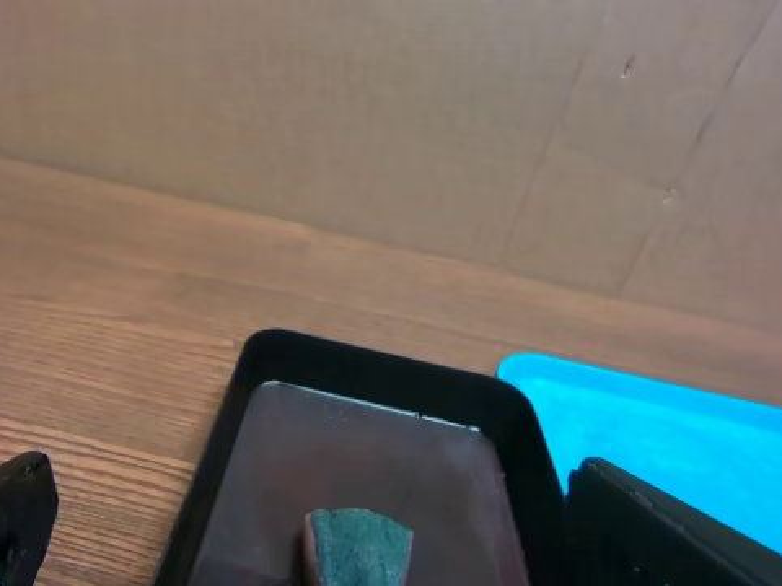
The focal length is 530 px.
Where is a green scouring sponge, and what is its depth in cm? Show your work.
Pixel: (355, 542)
Edges: (303, 546), (409, 546)
Apparent size = 409 - 303 = 106 px
True size ≈ 4.9 cm
Depth = focal length × true size / apparent size = 530 × 4.9 / 106 = 24.5 cm
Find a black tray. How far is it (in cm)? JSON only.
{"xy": [453, 396], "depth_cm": 35.6}
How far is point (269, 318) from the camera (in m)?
0.442
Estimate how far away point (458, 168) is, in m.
0.578
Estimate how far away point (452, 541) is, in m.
0.284
